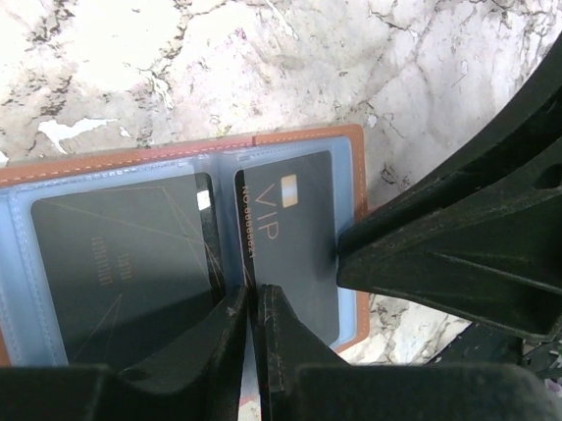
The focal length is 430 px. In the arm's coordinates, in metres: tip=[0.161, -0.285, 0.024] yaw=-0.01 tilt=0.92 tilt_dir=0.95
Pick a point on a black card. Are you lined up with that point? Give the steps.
Black card: pixel (296, 244)
Where the gripper would land, going straight down: (230, 284)
Offset right in the image ~ 0.024 m
Offset up in the image ~ 0.014 m
Image right, in the arm's axes = (cos(yaw), sin(yaw)) = (cos(-0.01), sin(-0.01)) = (1.000, -0.010)
Image up, in the arm's axes = (-sin(yaw), cos(yaw)) = (0.010, 1.000)
Move = offset right * image right + offset up * image up = 0.024 * (1.000, -0.010) + 0.014 * (0.010, 1.000) = (0.024, 0.014) m
Goal = tip + move = (0.161, -0.285) + (0.024, 0.014) = (0.185, -0.271) m
Distance to move = sqrt(0.024**2 + 0.014**2) = 0.028 m
Lined up (within 0.02 m)? 0.028 >= 0.02, so no
